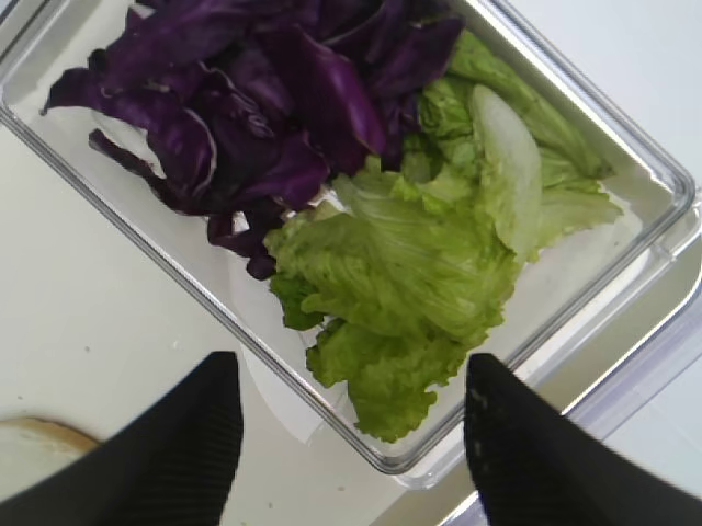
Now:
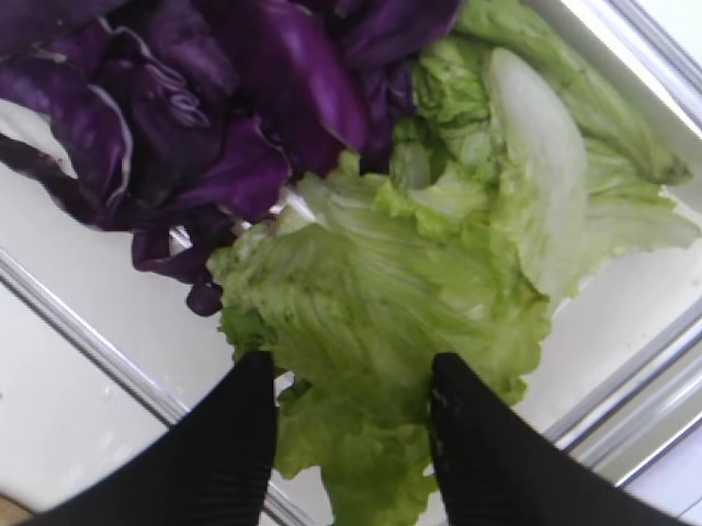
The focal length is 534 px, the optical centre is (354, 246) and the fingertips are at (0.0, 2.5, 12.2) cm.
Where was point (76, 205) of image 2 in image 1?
[167, 196]
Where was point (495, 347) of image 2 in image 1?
[481, 288]
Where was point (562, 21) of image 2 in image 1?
[520, 66]
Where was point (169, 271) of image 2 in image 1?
[235, 245]
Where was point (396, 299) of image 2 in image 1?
[407, 263]
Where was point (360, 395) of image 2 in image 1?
[380, 329]
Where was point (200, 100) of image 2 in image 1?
[267, 119]
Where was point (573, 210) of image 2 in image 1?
[531, 197]
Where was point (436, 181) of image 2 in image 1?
[434, 178]
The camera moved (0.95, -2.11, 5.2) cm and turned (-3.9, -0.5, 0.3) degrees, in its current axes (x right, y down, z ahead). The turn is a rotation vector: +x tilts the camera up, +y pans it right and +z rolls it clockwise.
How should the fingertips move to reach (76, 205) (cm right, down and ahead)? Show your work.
Same point in image 1: (167, 196)
Lens distortion: small
Without the rotation = (167, 196) rotated by (3.9, 0.5, -0.3) degrees = (170, 160)
Disparity in x = 170 - 76 = 94 px
Pixels from centre = 170 - 354 = -184 px
Depth = (focal length · move right - pixels from centre · move ahead) / disparity = (534 · 0.95 - (-184) · 5.2) / 94 = (507.3 - (-956.8)) / 94 = 1464.1 / 94 = 15.6 cm
Right of the camera = (x - centre x) · depth / focal length = (76 - 354) · 15.6 / 534 = -8.1 cm
Down from the camera = (y - centre y) · depth / focal length = (205 - 246) · 15.6 / 534 = -1.2 cm
Offset = (right, down, depth) - fingertips = (-8.1, -1.2, 15.6) - (0.0, 2.5, 12.2) = (-8.1, -3.7, 3.4) cm
Would the fingertips close on that exact spot? no
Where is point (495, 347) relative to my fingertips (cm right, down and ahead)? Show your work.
Same point in image 1: (481, 288)
Lens distortion: small
Without the rotation = (481, 288) rotated by (3.9, 0.5, -0.3) degrees = (486, 251)
Disparity in y = 251 - 347 = -96 px
Pixels from centre = 251 - 246 = 5 px
Depth = (focal length · move down - pixels from centre · move ahead) / disparity = (534 · (-2.11) - 5 · 5.2) / (-96) = (-1126.74 - 26) / (-96) = -1152.74 / (-96) = 12.0 cm
Right of the camera = (x - centre x) · depth / focal length = (495 - 354) · 12.0 / 534 = 3.2 cm
Down from the camera = (y - centre y) · depth / focal length = (347 - 246) · 12.0 / 534 = 2.3 cm
Offset = (right, down, depth) - fingertips = (3.2, 2.3, 12.0) - (0.0, 2.5, 12.2) = (3.2, -0.2, -0.2) cm
Would the fingertips close on that exact spot? maybe
